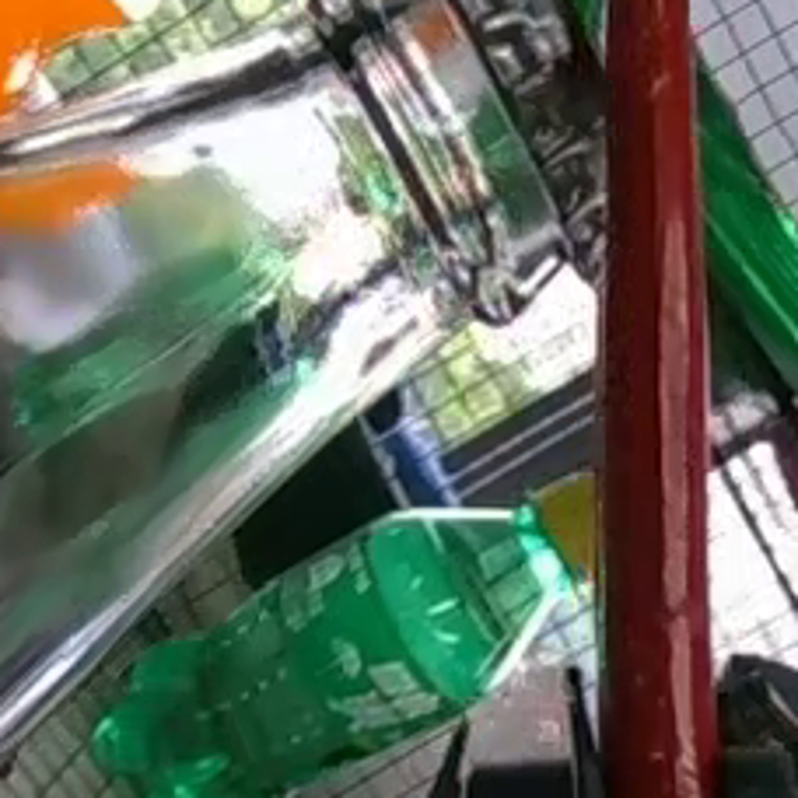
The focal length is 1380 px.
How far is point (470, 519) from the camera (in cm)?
41.2
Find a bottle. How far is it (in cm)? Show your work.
Pixel: (376, 638)
Edges: (129, 781), (556, 540)
Span in the image = √((556 − 129)² + (781 − 540)²) = 490 px
Actual span ≈ 14.2 cm
Distance = focal length × actual span / span in the image = 1380 × 14.2 / 490 = 40.0 cm
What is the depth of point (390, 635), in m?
0.382
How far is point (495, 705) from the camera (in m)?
0.086
